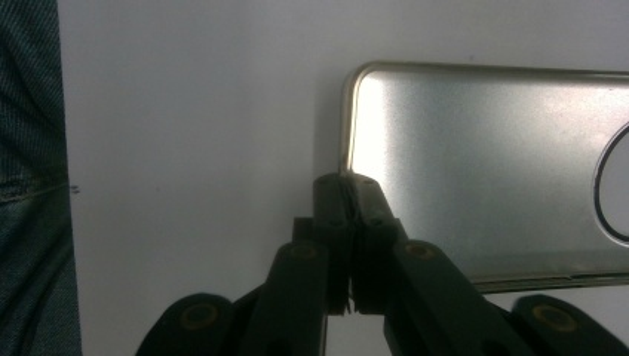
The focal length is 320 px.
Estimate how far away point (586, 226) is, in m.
0.135
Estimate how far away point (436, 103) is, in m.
0.097
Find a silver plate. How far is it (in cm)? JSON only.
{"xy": [481, 141], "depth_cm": 10.3}
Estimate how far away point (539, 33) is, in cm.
12.1
